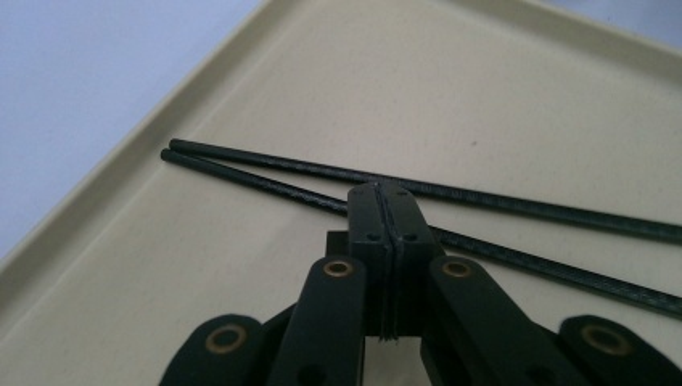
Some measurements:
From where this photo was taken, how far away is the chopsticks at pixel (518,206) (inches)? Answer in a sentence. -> Relative to the camera, the chopsticks at pixel (518,206) sits at a depth of 4.4 inches.
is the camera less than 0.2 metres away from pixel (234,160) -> Yes
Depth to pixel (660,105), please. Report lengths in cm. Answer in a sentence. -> The camera is separated from pixel (660,105) by 12.6 centimetres.
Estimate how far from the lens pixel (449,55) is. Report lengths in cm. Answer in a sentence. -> Pixel (449,55) sits 13.8 centimetres from the camera.
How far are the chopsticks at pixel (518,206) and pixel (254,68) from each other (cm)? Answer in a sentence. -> Going straight from the chopsticks at pixel (518,206) to pixel (254,68) covers 10.9 centimetres.
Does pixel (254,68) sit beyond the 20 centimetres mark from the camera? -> No
